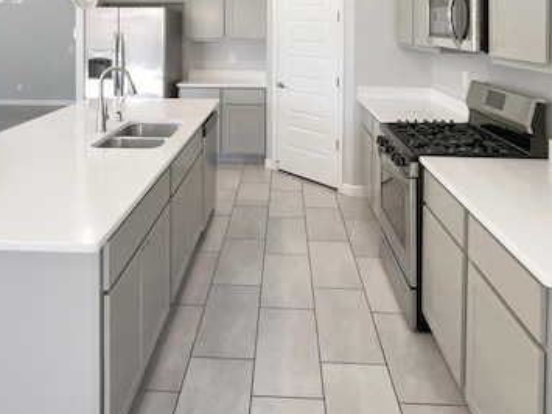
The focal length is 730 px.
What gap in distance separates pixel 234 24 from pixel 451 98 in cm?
366

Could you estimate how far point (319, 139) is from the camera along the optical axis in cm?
699

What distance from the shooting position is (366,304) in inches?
151

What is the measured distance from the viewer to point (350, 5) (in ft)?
21.3

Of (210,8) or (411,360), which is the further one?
(210,8)

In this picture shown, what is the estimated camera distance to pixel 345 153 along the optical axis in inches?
262

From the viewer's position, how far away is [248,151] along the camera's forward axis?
8.30 meters

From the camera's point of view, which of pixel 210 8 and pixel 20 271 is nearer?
pixel 20 271

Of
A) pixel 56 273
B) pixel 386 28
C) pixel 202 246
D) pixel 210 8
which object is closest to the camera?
pixel 56 273

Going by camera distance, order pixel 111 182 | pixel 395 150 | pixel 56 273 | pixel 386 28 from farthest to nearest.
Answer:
pixel 386 28
pixel 395 150
pixel 111 182
pixel 56 273

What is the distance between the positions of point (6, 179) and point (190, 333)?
1.17 m

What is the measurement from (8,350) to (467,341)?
58.3 inches

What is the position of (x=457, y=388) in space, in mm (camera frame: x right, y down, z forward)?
(706, 705, 2842)

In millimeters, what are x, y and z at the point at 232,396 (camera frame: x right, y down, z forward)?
(-168, 729, 2796)

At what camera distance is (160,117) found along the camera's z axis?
15.2 ft

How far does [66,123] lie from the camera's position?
172 inches

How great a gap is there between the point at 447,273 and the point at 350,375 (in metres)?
0.58

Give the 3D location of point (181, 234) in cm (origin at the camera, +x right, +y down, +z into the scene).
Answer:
(-49, 14, 374)

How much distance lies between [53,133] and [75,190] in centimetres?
160

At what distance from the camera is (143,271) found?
2661 mm

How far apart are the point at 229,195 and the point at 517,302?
4768 mm

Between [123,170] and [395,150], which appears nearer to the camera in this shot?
[123,170]

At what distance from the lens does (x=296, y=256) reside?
4.74m
